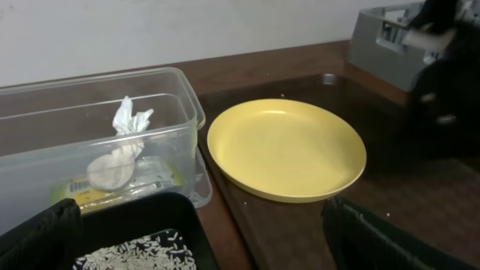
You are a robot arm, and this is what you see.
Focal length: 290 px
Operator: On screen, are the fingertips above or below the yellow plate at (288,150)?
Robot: Below
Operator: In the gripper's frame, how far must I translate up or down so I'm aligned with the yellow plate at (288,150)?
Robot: 13.0 centimetres down
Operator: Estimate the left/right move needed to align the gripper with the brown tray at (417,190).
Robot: 22.9 centimetres right
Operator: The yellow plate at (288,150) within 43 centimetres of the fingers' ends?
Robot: Yes
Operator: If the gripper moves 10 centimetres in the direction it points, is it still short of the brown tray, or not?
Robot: Yes
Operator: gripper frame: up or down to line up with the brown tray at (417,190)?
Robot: Down
